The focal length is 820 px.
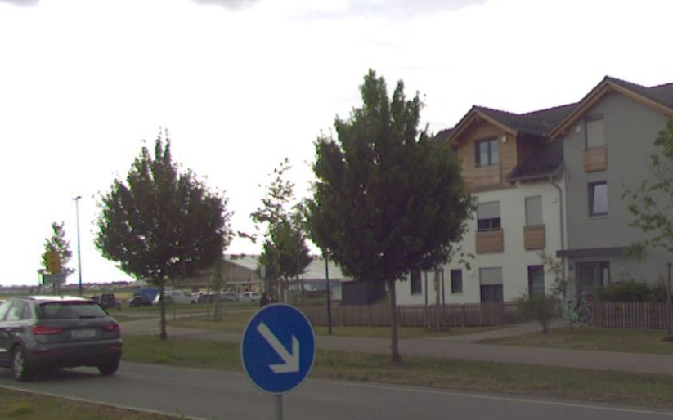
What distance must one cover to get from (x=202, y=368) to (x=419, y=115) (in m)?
7.69

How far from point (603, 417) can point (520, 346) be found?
14488 millimetres

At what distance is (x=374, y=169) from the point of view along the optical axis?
62.0 feet

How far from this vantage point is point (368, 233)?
18534 millimetres

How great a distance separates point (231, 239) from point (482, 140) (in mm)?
12916

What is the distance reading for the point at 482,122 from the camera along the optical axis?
3633 cm

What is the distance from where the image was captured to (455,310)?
105 ft

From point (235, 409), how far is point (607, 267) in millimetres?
26414

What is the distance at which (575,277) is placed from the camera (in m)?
32.4

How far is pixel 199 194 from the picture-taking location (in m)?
29.2

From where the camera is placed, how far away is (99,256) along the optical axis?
29.0m

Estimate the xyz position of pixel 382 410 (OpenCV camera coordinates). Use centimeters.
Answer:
(58, 248, 1029)

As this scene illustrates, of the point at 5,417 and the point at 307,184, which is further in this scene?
the point at 307,184

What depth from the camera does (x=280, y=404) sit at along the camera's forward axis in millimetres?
11262

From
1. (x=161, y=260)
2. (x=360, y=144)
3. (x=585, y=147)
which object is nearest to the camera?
(x=360, y=144)

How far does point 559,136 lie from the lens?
109 ft

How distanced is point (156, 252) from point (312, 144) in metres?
10.1

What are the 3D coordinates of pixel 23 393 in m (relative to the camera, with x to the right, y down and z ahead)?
(-4.69, 2.73, 13.06)

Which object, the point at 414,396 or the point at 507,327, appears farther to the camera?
the point at 507,327

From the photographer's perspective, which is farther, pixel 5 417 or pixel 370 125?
pixel 370 125

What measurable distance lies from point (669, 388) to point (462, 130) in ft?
82.5

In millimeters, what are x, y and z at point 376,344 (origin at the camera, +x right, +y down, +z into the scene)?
(1296, 4142, 25795)

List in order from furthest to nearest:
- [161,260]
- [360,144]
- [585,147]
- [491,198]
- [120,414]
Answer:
[491,198]
[585,147]
[161,260]
[360,144]
[120,414]
